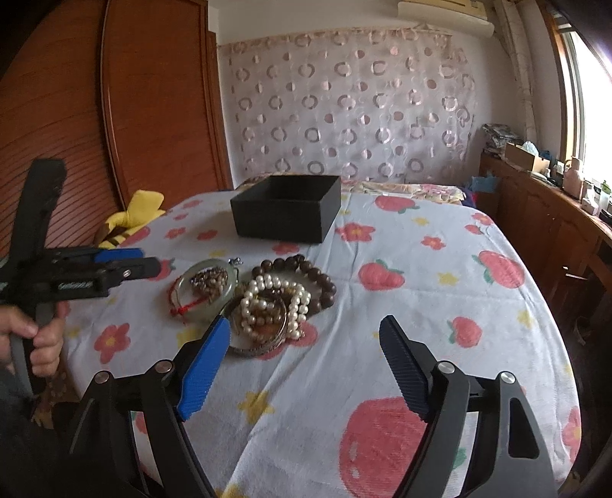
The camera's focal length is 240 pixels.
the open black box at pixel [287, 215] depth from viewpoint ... 11.1 inches
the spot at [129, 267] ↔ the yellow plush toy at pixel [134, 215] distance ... 25.2 inches
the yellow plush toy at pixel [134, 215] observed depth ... 24.3 inches
